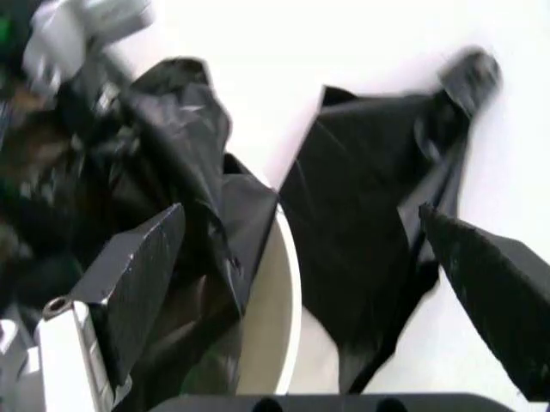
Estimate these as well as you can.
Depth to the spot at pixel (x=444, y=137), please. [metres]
0.374 metres
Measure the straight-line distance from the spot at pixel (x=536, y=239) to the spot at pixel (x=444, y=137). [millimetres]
151 millimetres
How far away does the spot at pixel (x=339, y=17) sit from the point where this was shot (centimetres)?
45.6 centimetres
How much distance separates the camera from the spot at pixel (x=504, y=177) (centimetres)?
36.8 centimetres
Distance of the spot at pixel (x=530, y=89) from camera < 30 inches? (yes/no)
yes
